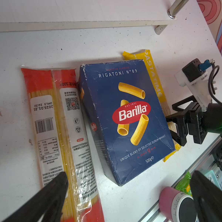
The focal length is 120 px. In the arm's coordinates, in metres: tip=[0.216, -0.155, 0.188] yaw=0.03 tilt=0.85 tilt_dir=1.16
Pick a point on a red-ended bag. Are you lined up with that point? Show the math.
Red-ended bag: pixel (64, 134)
Where the gripper would land if it went straight down: (90, 161)
Error right in the picture ≈ -0.048 m
Error up in the picture ≈ 0.043 m
Picture right, in the arm's axes = (cos(yaw), sin(yaw)) = (cos(0.03), sin(0.03)) = (1.000, 0.030)
Picture up, in the arm's axes = (-sin(yaw), cos(yaw)) = (-0.030, 1.000)
Move = error right · picture right + error up · picture up = -0.048 · (1.000, 0.030) + 0.043 · (-0.030, 1.000) = (-0.049, 0.042) m
New position = tip + move = (0.216, -0.155) + (-0.049, 0.042) = (0.167, -0.113) m
Length of the move = √((-0.049)² + 0.042²) = 0.065 m
Lined up (within 0.02 m)? 0.065 ≥ 0.02, so no
